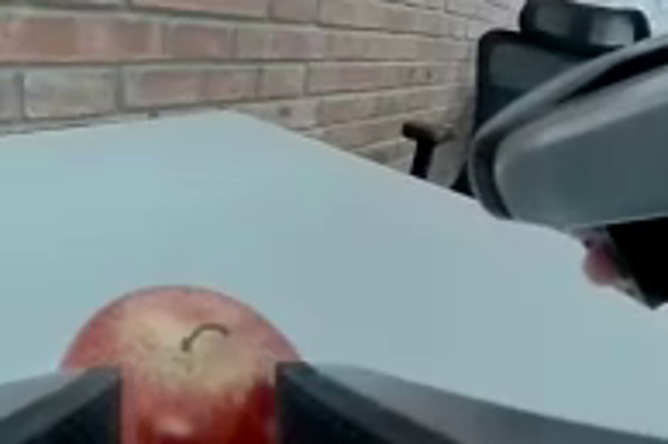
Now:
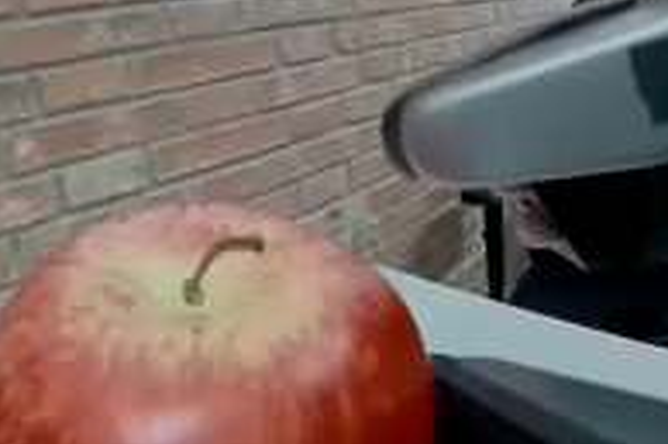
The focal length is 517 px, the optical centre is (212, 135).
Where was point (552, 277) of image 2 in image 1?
hidden
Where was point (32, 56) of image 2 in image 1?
out of view
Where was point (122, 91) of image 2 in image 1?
out of view
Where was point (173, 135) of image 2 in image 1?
out of view
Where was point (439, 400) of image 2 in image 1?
on the gripper
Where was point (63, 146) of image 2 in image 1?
out of view
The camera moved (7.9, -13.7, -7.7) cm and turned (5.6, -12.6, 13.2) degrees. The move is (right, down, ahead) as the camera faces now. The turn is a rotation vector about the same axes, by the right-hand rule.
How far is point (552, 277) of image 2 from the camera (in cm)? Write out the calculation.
Match in image 1: hidden, so can't triangulate
Depth by eye ~ 104.0 cm
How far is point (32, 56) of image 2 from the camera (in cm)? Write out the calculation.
Match in image 1: out of view, so can't triangulate
Depth by eye ~ 55.1 cm
